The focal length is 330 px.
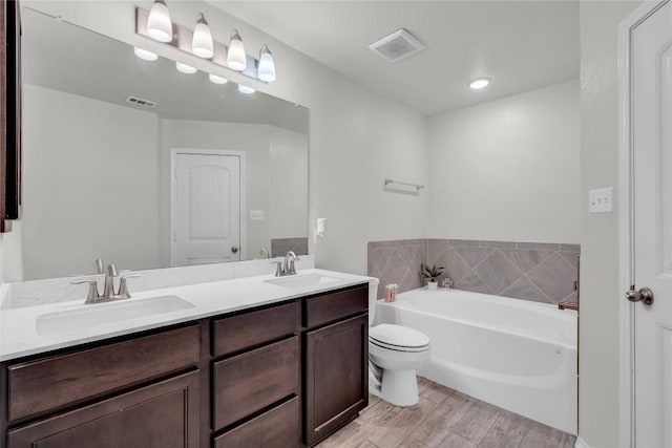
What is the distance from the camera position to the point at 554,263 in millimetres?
2930

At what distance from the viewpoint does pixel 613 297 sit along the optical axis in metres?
1.46

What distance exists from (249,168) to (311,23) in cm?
99

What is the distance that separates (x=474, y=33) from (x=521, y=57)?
571 mm

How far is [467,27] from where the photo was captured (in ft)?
6.89

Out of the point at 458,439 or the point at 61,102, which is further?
the point at 458,439

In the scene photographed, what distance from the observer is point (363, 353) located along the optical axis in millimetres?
2006

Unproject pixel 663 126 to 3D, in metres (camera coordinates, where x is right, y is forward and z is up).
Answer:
(1.21, 1.21, 0.36)

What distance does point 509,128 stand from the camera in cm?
320

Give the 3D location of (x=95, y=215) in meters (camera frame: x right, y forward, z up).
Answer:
(-1.15, 1.56, 0.04)

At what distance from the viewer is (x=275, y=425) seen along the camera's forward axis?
4.99 feet

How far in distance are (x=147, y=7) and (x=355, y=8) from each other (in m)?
1.11

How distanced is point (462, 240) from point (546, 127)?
1310 millimetres

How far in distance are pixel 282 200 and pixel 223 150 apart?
52 cm

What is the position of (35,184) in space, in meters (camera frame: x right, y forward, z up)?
(-1.29, 1.40, 0.17)

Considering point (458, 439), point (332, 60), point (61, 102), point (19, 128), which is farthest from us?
point (332, 60)

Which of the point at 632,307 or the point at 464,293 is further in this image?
the point at 464,293

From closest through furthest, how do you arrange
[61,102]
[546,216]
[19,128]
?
[19,128] → [61,102] → [546,216]

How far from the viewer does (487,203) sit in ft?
11.0

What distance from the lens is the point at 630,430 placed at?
136 centimetres

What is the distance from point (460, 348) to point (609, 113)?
1756 millimetres

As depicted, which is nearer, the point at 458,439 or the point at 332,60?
the point at 458,439

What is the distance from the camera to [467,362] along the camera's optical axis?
2.41m
